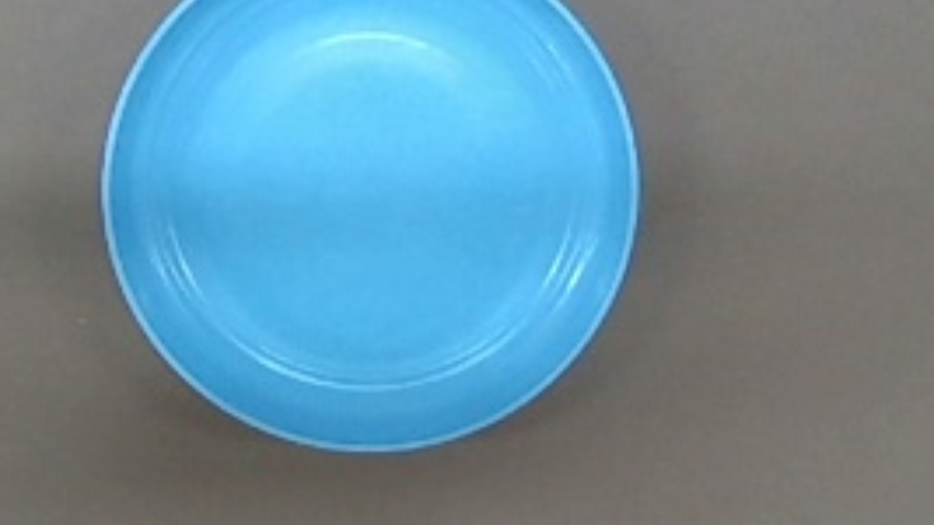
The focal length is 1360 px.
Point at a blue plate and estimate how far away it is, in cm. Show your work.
Pixel: (372, 183)
Edge pixels: (184, 377), (558, 3)
Apparent size = √((558 − 184)² + (377 − 3)²) = 529 px
True size ≈ 19.7 cm
Distance = focal length × true size / apparent size = 1360 × 19.7 / 529 = 50.6 cm
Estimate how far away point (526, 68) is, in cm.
50.8
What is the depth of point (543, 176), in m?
0.518
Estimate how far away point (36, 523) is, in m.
0.550
